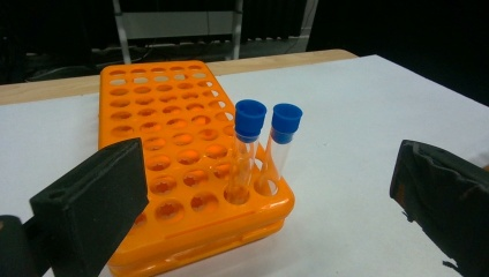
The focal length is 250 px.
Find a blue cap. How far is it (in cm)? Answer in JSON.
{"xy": [250, 109], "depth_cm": 13.1}
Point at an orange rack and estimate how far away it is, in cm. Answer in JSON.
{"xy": [167, 106], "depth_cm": 24.3}
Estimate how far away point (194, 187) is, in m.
0.172
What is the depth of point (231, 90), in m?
0.380
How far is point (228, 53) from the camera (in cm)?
209.3
